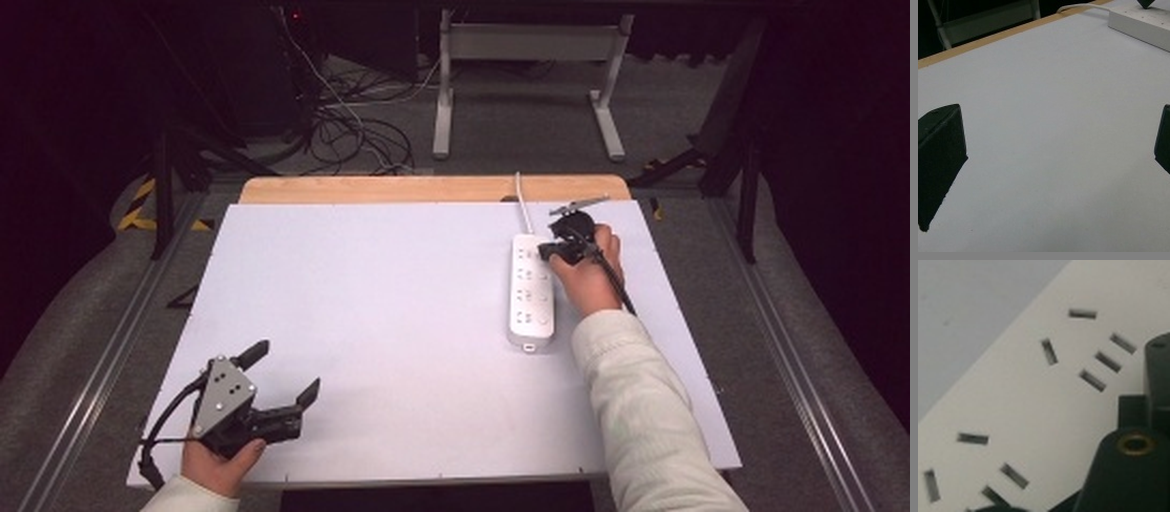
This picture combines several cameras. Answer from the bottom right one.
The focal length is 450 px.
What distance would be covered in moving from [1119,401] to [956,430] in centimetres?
4.0

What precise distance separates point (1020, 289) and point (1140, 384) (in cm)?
7.4

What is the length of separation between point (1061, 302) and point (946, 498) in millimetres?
56

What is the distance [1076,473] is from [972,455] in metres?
0.025

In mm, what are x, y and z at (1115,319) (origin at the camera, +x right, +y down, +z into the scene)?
(19, -18, 117)

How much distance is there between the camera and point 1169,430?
72 mm

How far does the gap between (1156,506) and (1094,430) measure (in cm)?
5.0

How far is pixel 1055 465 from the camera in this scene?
0.108 metres

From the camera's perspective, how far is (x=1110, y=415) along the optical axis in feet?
0.355

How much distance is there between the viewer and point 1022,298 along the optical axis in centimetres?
16.2

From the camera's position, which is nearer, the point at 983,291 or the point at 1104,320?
the point at 1104,320

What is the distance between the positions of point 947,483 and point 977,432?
1.3 cm

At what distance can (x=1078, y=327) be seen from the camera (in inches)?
4.65

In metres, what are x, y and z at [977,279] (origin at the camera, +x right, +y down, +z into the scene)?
(-0.024, -0.039, 0.168)

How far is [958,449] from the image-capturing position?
11.4 centimetres

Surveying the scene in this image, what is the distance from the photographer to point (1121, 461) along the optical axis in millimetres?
68

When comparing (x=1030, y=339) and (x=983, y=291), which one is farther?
(x=983, y=291)

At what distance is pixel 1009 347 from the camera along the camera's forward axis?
12.0 centimetres

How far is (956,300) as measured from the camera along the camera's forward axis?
16.7 cm

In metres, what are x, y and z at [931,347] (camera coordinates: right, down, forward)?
(-0.037, -0.013, 0.162)
